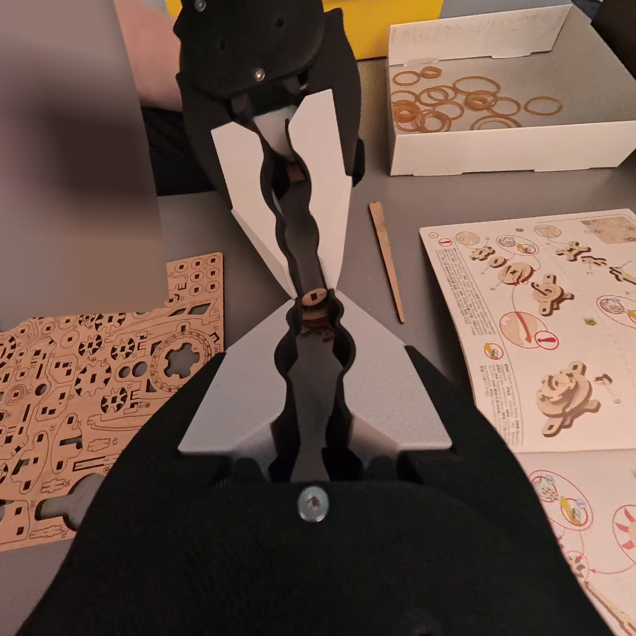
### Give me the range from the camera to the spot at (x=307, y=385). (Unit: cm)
15.7 centimetres

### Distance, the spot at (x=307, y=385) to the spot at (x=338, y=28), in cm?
17.9 centimetres

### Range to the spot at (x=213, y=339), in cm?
17.4 centimetres

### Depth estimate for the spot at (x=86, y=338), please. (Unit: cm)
18.4 centimetres

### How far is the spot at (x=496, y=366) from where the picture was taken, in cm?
13.3 centimetres

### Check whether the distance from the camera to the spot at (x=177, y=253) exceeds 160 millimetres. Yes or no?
yes

